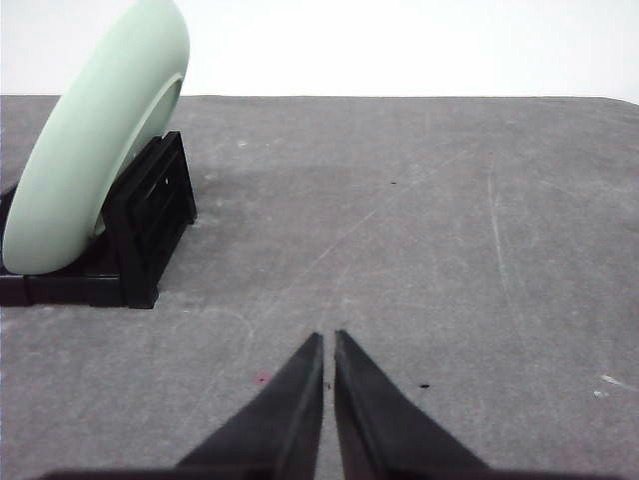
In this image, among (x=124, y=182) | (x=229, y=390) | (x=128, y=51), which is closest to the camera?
(x=128, y=51)

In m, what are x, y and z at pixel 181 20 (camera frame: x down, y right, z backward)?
(-0.131, -0.088, -0.272)

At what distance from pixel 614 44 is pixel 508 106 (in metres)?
0.18

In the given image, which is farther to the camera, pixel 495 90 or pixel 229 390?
pixel 495 90

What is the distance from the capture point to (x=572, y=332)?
11.01 inches

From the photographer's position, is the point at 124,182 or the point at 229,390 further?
the point at 124,182

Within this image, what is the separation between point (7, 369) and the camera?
0.840 feet

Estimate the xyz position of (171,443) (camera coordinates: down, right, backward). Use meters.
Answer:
(0.099, -0.076, -0.219)

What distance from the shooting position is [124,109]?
0.738 feet

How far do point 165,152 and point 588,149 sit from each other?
0.45m

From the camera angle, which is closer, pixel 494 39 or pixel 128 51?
pixel 128 51

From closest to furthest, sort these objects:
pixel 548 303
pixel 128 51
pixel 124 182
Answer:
1. pixel 128 51
2. pixel 124 182
3. pixel 548 303

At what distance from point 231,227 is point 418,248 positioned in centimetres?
15.6

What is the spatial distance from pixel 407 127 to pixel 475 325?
351 mm

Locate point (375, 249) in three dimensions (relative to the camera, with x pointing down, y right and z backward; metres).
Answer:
(0.008, 0.037, -0.353)

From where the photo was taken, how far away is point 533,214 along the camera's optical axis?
1.298 ft

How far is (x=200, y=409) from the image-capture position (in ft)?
0.77

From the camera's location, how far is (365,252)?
35.0cm

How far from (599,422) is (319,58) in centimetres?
57.5

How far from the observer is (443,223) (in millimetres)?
385

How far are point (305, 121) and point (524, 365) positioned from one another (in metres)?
0.43

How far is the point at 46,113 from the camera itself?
0.61 metres

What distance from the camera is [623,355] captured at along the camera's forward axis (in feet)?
0.87
